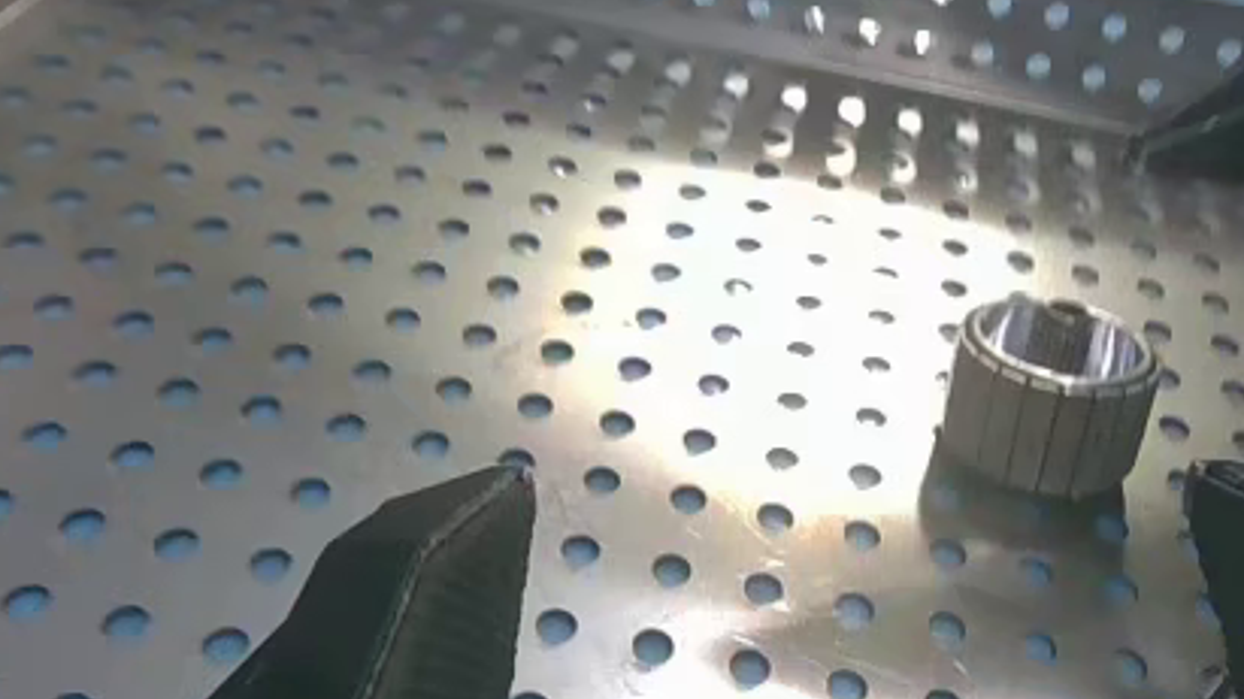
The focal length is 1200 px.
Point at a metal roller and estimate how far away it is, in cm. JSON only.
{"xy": [1054, 385], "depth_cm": 19.9}
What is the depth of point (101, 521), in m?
0.186
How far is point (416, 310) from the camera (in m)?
0.228
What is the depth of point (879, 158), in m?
0.288
